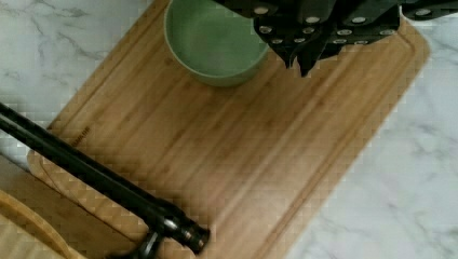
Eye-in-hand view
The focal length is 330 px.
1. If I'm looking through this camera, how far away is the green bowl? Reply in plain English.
Judging by eye, the green bowl is 39.1 cm from the camera.
